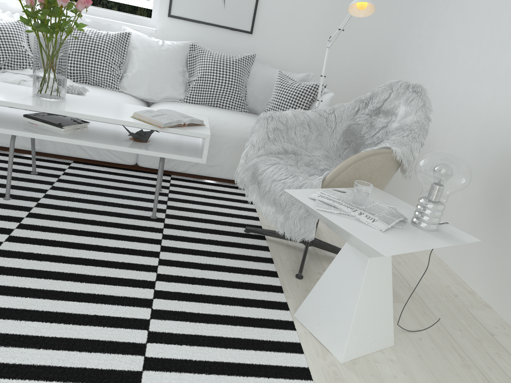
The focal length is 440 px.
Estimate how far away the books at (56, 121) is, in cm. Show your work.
Edges: (23, 116), (87, 126)
Real size: about 34.7 cm
Apparent size = sqrt((87 - 23)^2 + (126 - 116)^2) = 65 px
Distance = focal length * real size / apparent size = 440 * 34.7 / 65 = 234.9 cm
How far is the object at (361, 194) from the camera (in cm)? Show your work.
Edges: (364, 181), (357, 207)
Real size: about 9.9 cm
Apparent size = sqrt((364 - 357)^2 + (207 - 181)^2) = 27 px
Distance = focal length * real size / apparent size = 440 * 9.9 / 27 = 161.3 cm
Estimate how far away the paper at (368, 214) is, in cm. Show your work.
Edges: (311, 194), (404, 227)
Real size: about 36.0 cm
Apparent size = sqrt((404 - 311)^2 + (227 - 194)^2) = 99 px
Distance = focal length * real size / apparent size = 440 * 36.0 / 99 = 160.0 cm
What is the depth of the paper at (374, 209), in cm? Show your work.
Edges: (311, 194), (405, 227)
Real size: about 36.0 cm
Apparent size = sqrt((405 - 311)^2 + (227 - 194)^2) = 100 px
Distance = focal length * real size / apparent size = 440 * 36.0 / 100 = 158.4 cm
